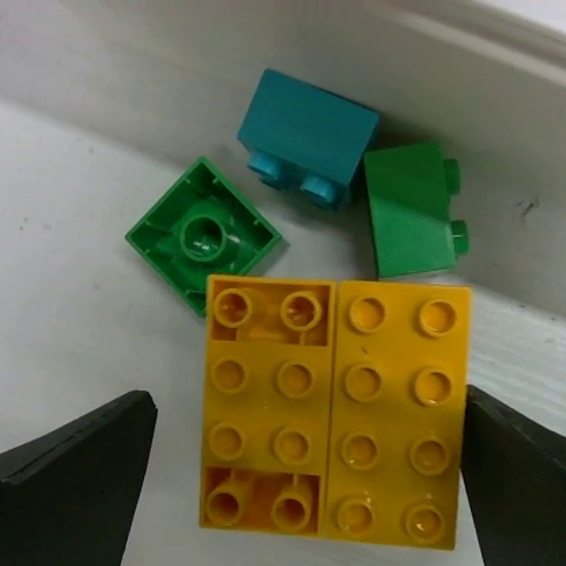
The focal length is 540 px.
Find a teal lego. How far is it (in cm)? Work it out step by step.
Position in the image: (306, 136)
Opposite edges: (245, 116), (359, 163)
Size in pixels = √((359 - 245)² + (163 - 116)²) = 123 px
Real size ≈ 3.2 cm
Depth = focal length · real size / size in pixels = 540 · 3.2 / 123 = 14.0 cm
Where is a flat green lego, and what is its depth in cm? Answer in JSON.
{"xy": [206, 241], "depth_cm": 15.0}
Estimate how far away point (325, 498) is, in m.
0.123
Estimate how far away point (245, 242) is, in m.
0.149
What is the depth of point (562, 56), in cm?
7.3
